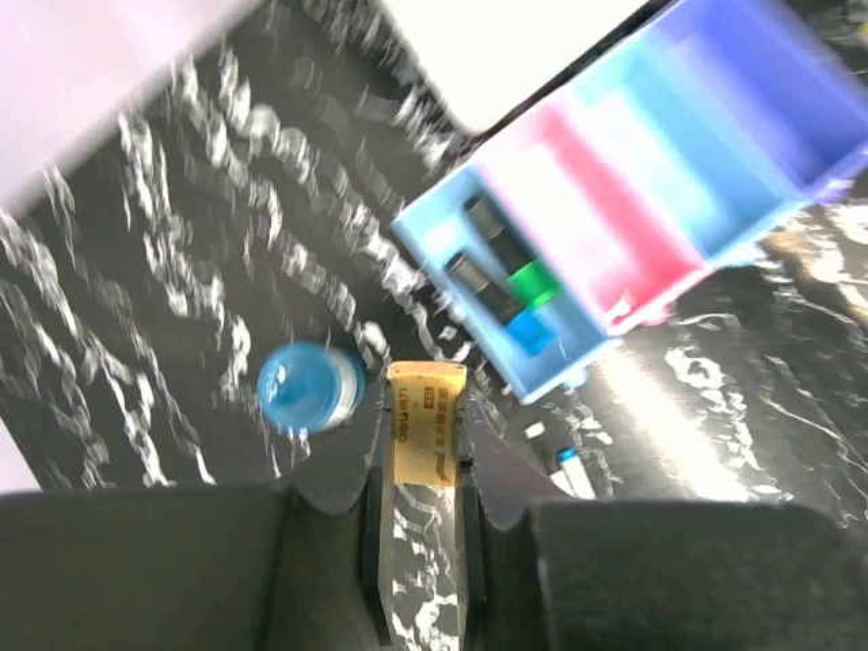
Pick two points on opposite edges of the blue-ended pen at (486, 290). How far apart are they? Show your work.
Real size ≈ 10.5 cm
Endpoints: (452, 257), (544, 346)
Apparent size = √((544 − 452)² + (346 − 257)²) = 128 px
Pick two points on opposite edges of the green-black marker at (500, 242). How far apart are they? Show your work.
Real size ≈ 10.8 cm
Endpoints: (467, 201), (547, 301)
Apparent size = √((547 − 467)² + (301 − 201)²) = 128 px
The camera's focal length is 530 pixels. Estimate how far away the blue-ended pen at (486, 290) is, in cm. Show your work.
Depth = focal length × real size / apparent size = 530 × 10.5 / 128 = 43.5 cm
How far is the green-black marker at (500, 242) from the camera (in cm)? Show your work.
Depth = focal length × real size / apparent size = 530 × 10.8 / 128 = 44.7 cm
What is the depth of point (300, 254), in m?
0.481
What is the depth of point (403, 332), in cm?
45.9
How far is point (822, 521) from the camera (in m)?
0.034
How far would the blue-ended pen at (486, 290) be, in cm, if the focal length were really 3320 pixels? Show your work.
Depth = focal length × real size / apparent size = 3320 × 10.5 / 128 = 272.3 cm
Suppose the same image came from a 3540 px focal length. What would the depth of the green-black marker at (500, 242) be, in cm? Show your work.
Depth = focal length × real size / apparent size = 3540 × 10.8 / 128 = 298.7 cm
